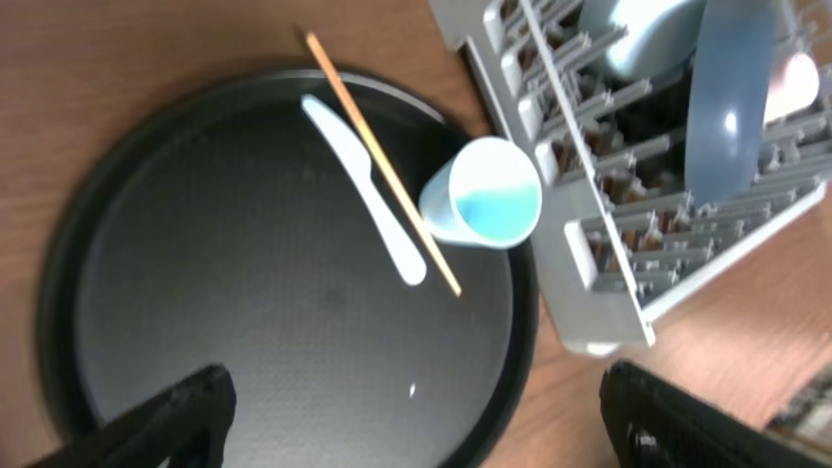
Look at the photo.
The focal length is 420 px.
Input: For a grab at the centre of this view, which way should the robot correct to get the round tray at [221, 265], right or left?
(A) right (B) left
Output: B
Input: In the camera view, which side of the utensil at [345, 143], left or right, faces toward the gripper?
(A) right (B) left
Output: A
